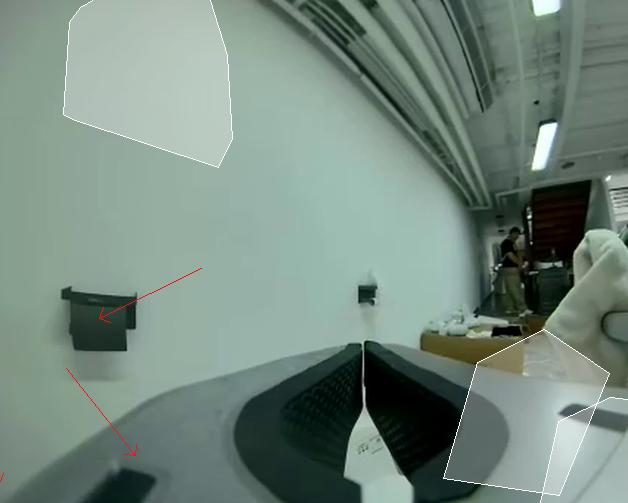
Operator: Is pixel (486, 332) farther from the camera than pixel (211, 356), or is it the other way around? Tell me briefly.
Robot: Of the pair pixel (486, 332) and pixel (211, 356), the one farther out is pixel (486, 332).
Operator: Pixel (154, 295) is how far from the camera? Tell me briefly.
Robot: The distance between the lens and pixel (154, 295) is 22.6 in.
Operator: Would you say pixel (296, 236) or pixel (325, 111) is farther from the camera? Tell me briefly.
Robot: Given pixel (296, 236) and pixel (325, 111), the farther one from the lens is pixel (325, 111).
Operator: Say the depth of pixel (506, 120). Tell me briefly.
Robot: Along the camera's viewing axis, pixel (506, 120) is 67.1 in out.
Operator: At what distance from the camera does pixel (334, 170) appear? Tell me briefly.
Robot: In camera coordinates, pixel (334, 170) has a depth of 43.7 in.
